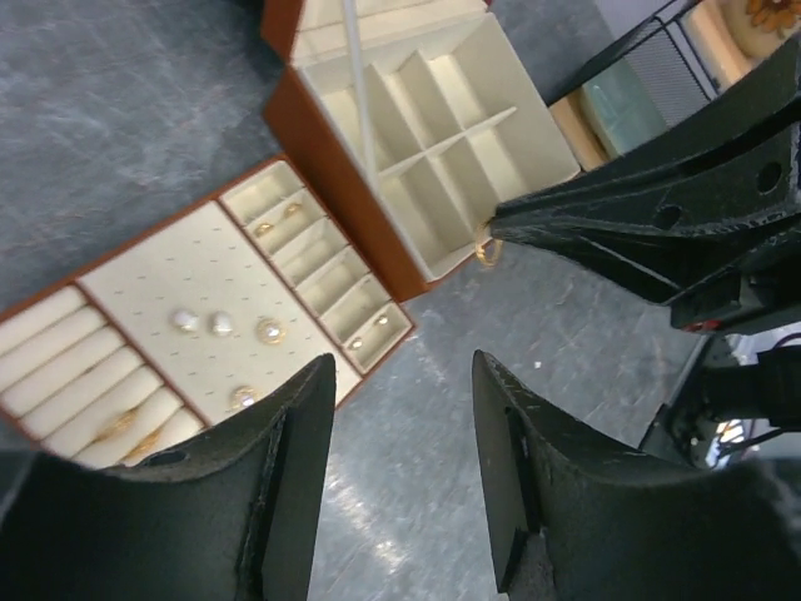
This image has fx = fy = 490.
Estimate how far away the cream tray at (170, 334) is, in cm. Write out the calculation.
Real size ≈ 21.0 cm
Opposite edges: (32, 439), (356, 251)
Size in the image = √((356 - 32)² + (439 - 251)²) = 375 px
Depth = focal length × real size / size in the image = 490 × 21.0 / 375 = 27.4 cm
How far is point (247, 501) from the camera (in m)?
0.069
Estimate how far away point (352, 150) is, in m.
0.318
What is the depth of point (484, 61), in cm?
46.1
